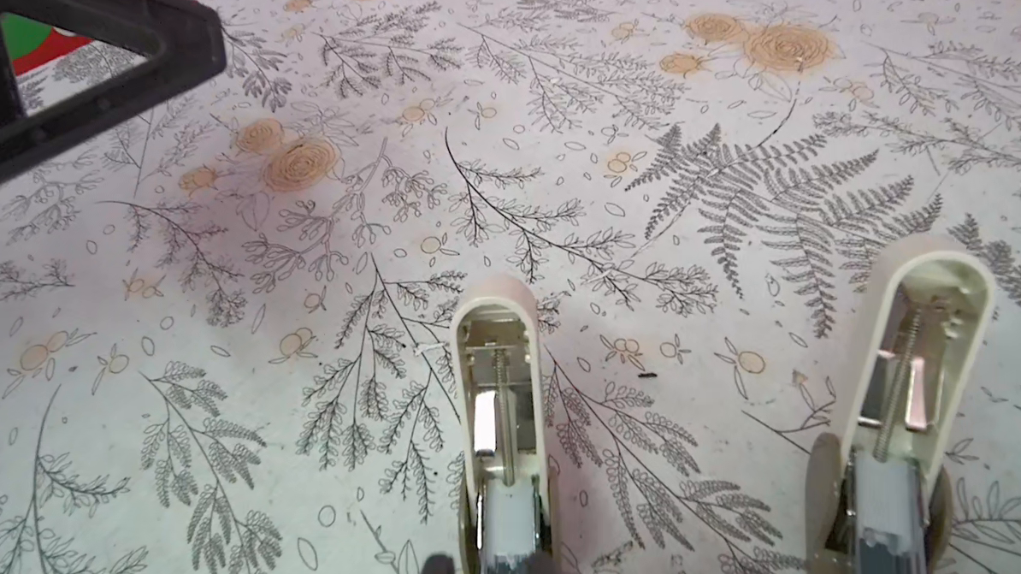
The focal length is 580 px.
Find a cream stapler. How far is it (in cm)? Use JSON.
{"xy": [510, 477], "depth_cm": 16.2}
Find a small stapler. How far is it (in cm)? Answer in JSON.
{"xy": [874, 495], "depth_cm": 14.8}
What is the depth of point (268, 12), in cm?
41.5
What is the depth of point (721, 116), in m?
0.281
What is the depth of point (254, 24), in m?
0.406
